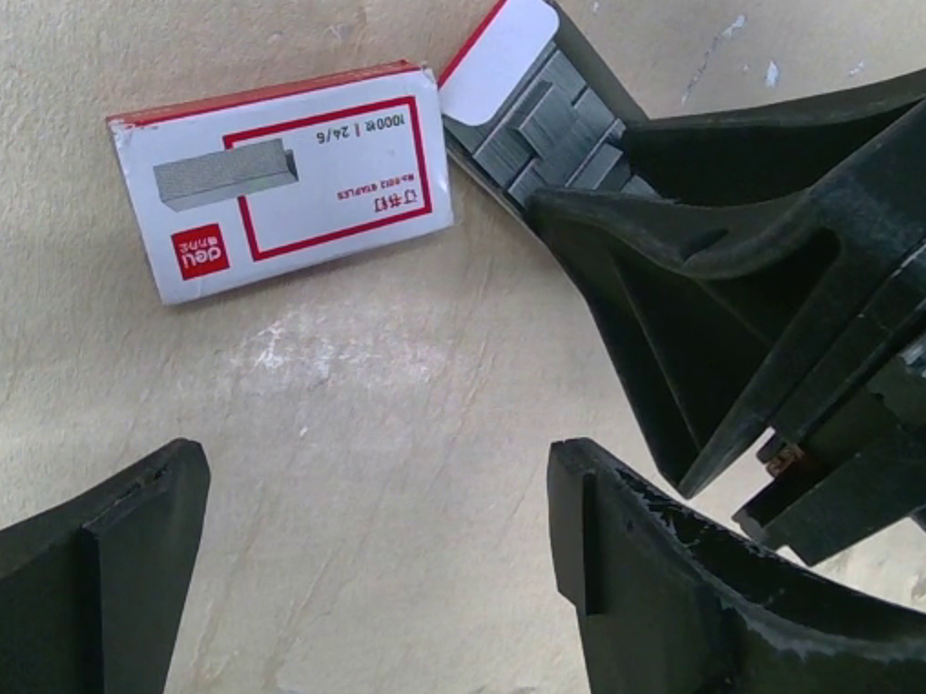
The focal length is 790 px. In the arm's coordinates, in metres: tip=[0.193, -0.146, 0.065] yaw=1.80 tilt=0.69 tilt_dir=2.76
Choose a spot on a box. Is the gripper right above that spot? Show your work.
Box: at (283, 175)
Going straight down, the gripper lands at: (299, 368)
Gap right in the image ≈ -0.007 m
Gap up in the image ≈ 0.049 m
Image right, in the arm's axes = (cos(yaw), sin(yaw)) = (cos(1.80), sin(1.80)) = (-0.227, 0.974)
Image up, in the arm's axes = (-sin(yaw), cos(yaw)) = (-0.974, -0.227)
Move = gap right * image right + gap up * image up = -0.007 * (-0.227, 0.974) + 0.049 * (-0.974, -0.227) = (-0.046, -0.018) m
Target = tip + move = (0.193, -0.146) + (-0.046, -0.018) = (0.147, -0.164) m
Length of the move = sqrt((-0.046)^2 + (-0.018)^2) = 0.049 m
Lined up (within 0.02 m)? 0.049 >= 0.02, so no
